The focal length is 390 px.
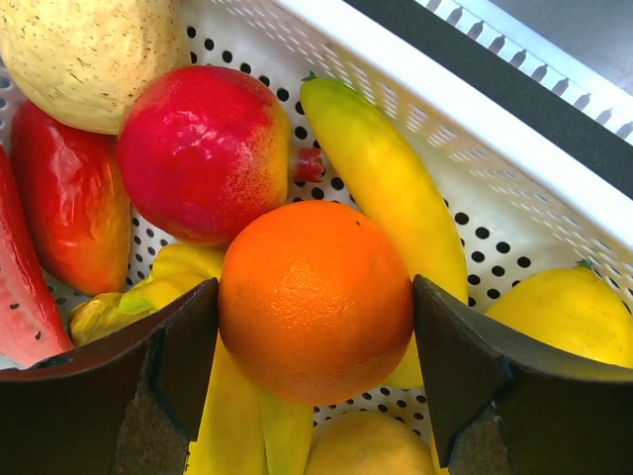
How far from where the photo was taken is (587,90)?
16.1cm

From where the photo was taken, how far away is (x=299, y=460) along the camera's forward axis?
0.177 m

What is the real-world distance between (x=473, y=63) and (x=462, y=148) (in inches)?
2.33

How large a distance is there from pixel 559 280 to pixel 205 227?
0.463 feet

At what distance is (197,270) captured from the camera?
7.46 inches

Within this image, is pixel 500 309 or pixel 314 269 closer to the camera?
pixel 314 269

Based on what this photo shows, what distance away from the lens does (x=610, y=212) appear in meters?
0.094

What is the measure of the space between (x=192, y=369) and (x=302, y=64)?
0.140 metres

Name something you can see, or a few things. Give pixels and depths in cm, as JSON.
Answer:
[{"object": "bananas", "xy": [390, 188], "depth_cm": 15.6}]

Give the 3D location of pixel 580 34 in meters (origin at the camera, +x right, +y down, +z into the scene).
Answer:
(0.105, -0.084, 0.156)

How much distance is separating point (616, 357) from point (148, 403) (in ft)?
0.490

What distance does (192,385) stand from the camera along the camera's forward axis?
0.112 meters

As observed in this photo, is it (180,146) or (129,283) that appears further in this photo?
(129,283)

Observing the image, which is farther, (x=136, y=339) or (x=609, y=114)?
(x=609, y=114)

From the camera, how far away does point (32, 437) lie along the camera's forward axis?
55mm

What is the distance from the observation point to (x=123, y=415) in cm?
7.4

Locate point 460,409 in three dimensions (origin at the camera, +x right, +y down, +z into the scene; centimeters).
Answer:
(3.5, 4.3, 9.7)

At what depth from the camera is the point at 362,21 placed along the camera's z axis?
99 mm
